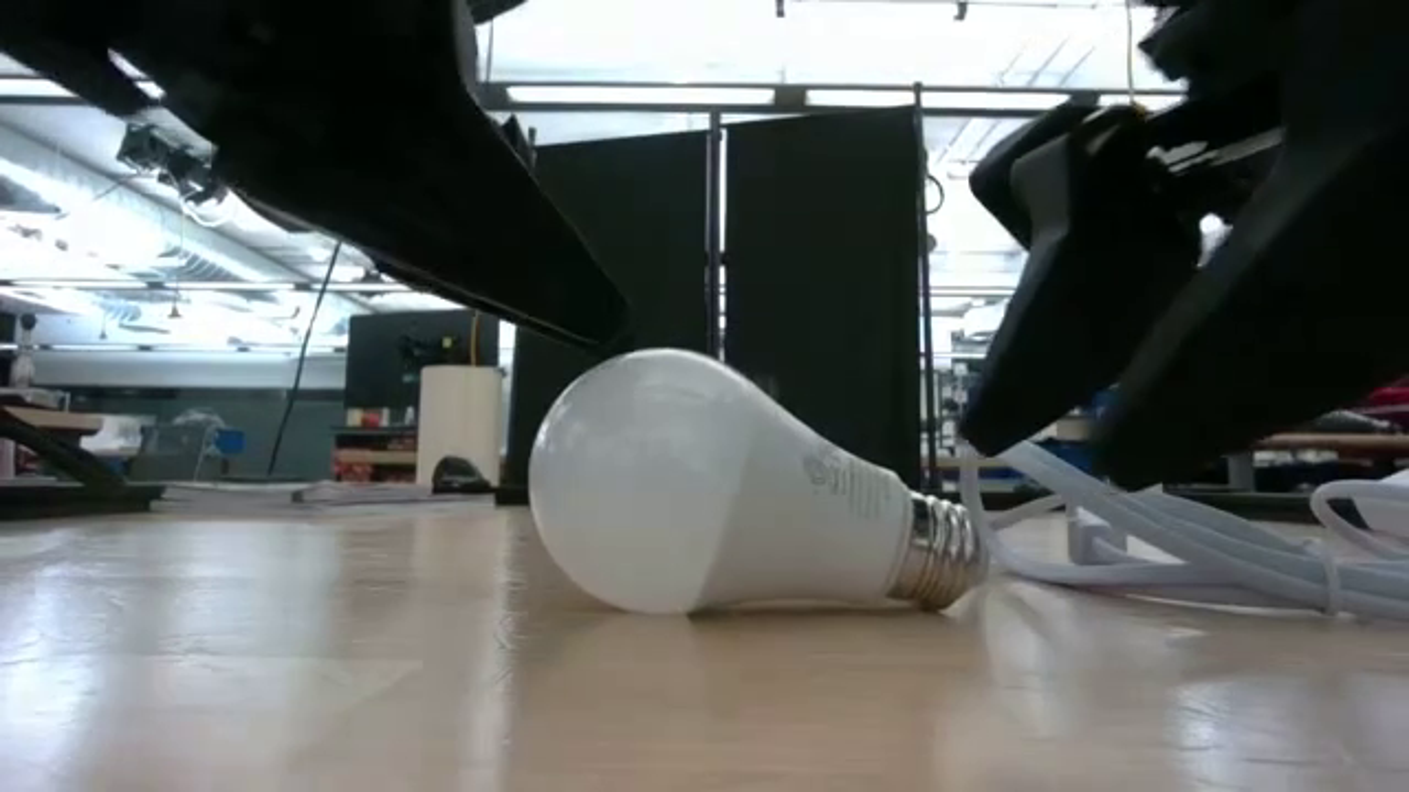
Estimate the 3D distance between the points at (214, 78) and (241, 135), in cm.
4.6
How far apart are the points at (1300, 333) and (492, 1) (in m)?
0.207
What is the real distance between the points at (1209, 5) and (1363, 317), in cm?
9.2
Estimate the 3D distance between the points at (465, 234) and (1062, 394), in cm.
13.8
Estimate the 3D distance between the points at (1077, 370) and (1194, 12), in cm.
8.3
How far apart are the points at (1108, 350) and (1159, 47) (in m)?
0.070
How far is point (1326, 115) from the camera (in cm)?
10.6
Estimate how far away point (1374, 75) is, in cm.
9.9
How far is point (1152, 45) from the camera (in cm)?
16.5
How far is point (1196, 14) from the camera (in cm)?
16.3
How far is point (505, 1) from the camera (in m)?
0.221
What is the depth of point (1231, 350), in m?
0.110
